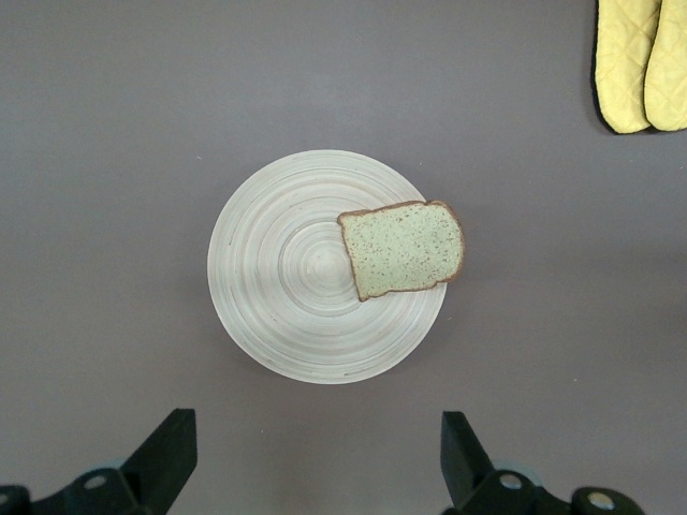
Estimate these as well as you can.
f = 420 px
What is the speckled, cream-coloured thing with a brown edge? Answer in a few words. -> A slice of bread
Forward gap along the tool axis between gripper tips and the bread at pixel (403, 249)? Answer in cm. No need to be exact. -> To be level with the bread at pixel (403, 249), the gripper must still advance 35 cm.
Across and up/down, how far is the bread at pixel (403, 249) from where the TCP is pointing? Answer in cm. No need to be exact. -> The gripper is lined up with the bread at pixel (403, 249) once it moves 8 cm to the right and 5 cm up.
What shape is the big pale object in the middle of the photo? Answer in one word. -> Round
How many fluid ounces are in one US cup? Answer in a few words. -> Eight fluid ounces
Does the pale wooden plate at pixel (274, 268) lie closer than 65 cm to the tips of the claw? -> yes
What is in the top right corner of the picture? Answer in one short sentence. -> It is a yellow quilted item with dark edging, like an oven mitt.
